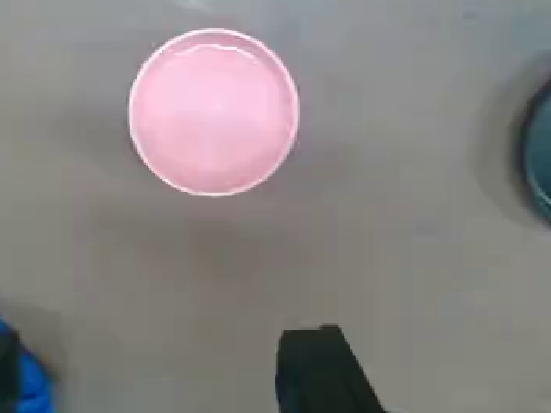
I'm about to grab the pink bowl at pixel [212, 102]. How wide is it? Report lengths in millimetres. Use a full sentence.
Width-wise, the pink bowl at pixel [212, 102] comes in at 136mm.
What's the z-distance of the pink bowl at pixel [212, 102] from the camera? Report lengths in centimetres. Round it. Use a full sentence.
The pink bowl at pixel [212, 102] appears at a camera distance of 51cm.
